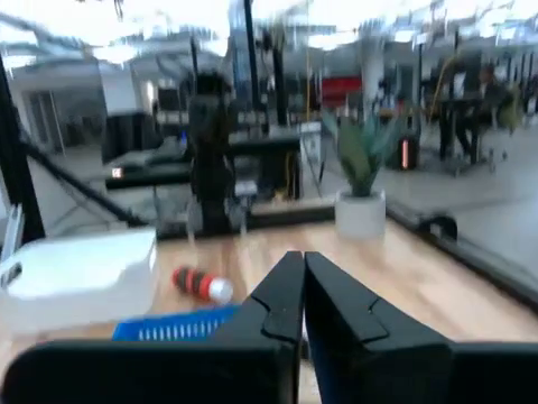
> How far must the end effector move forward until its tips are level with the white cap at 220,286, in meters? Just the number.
0.323
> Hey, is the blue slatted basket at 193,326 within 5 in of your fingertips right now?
no
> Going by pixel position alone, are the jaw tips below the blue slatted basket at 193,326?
no
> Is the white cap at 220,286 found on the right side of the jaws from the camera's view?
no
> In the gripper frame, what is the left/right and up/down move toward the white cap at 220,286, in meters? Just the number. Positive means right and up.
[-0.078, -0.219]
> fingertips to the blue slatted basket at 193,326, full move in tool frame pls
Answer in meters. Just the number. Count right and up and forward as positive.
[-0.091, -0.196, 0.215]
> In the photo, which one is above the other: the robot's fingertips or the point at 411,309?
the robot's fingertips
